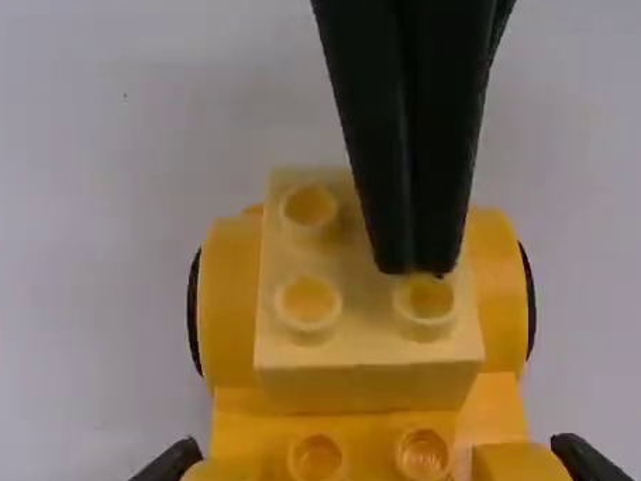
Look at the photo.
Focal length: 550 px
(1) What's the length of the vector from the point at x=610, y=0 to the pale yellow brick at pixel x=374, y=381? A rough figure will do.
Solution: 19cm
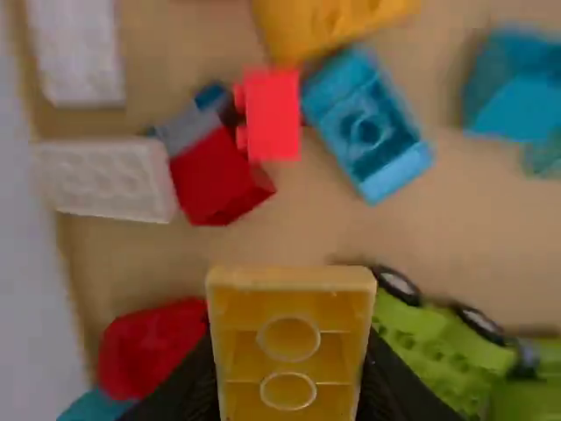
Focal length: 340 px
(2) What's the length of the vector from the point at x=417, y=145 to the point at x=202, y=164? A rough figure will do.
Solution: 8cm
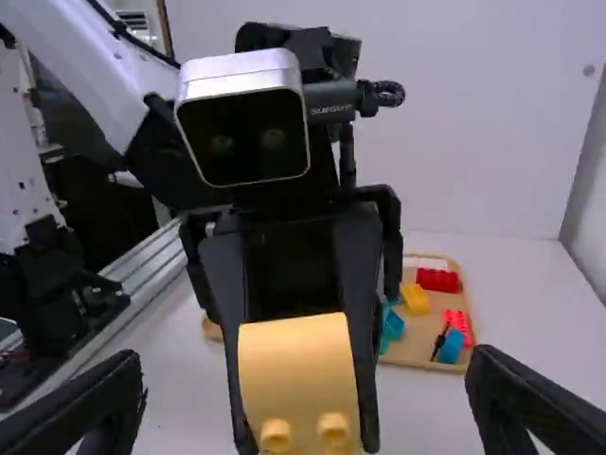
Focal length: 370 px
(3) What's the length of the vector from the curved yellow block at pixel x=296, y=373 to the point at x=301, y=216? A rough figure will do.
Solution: 7cm
